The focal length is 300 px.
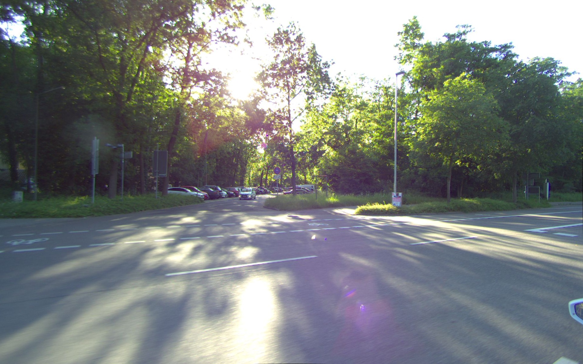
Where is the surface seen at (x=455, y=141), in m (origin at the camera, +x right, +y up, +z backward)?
(10.42, 2.62, -19.21)

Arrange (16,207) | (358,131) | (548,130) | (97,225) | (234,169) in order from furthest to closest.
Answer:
(234,169)
(358,131)
(548,130)
(16,207)
(97,225)

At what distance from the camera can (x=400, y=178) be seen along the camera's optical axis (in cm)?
3277

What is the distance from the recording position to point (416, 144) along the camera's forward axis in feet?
69.3

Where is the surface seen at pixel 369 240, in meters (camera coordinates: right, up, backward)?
(1.99, -1.43, -7.83)

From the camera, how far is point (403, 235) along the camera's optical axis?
8.81 meters

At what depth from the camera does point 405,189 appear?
3203cm

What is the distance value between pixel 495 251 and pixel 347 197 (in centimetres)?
1705

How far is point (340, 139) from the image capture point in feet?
128

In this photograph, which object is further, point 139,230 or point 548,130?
point 548,130

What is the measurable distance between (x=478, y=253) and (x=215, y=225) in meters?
8.02

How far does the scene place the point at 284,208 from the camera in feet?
67.4

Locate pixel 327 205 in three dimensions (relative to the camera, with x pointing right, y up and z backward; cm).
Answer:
(244, -153, -2187)

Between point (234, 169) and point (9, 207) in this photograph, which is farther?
point (234, 169)

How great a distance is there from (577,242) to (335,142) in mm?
35577

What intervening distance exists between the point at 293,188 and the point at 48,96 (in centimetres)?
2260

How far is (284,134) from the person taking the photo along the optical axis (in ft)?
100

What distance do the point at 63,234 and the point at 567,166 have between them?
6769 centimetres

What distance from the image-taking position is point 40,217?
13.1 metres

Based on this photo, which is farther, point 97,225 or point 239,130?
point 239,130

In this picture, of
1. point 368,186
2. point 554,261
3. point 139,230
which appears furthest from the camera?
point 368,186

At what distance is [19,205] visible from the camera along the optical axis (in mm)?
13868

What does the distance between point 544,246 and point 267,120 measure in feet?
99.7
